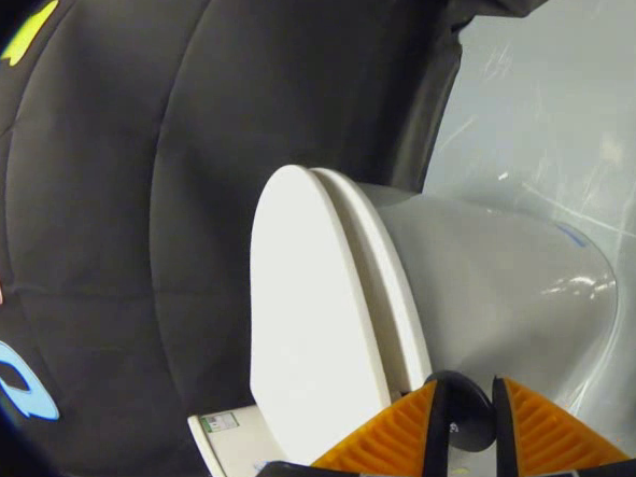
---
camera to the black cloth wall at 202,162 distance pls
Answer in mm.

594 mm.

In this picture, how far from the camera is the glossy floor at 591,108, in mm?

326 mm.

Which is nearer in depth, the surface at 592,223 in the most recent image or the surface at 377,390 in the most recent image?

The surface at 377,390 in the most recent image.

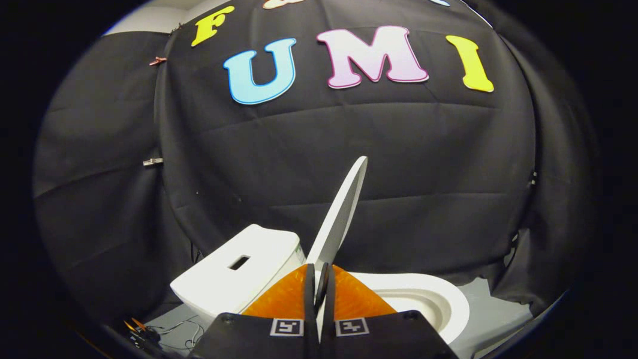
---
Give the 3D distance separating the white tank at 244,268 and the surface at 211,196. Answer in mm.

609 mm.

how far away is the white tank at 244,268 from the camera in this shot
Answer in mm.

363 mm.

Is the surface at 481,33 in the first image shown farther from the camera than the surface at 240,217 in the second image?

No.

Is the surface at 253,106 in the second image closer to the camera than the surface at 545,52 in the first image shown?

No.

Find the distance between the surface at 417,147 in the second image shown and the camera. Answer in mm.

596 mm.

